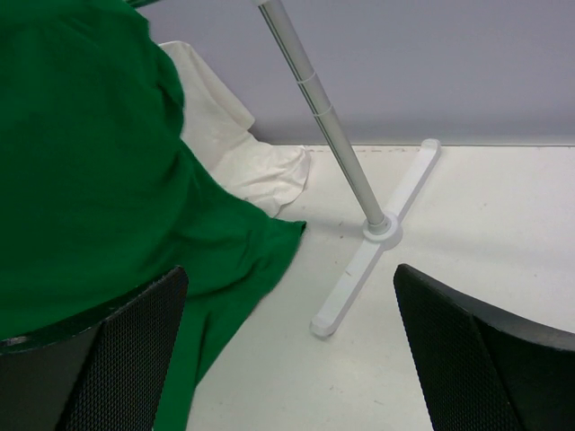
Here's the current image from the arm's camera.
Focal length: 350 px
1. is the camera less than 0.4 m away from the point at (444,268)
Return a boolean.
False
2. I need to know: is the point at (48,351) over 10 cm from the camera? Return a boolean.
False
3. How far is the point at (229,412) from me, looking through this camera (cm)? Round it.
Around 50 cm.
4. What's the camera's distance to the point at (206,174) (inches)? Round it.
Around 22 in.
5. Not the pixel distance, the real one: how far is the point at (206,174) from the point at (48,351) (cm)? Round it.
Around 50 cm.
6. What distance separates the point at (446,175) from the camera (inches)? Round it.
Around 23 in.
